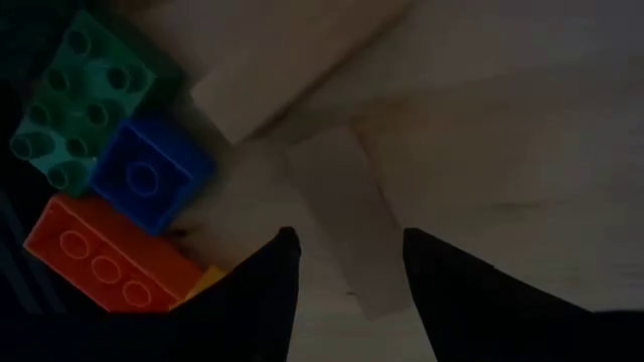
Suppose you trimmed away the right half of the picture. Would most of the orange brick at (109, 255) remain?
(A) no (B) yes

B

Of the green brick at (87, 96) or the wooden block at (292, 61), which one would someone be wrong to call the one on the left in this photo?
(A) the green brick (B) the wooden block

B

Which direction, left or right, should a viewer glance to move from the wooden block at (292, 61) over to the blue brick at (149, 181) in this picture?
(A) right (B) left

B

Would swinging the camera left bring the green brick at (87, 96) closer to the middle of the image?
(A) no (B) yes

B

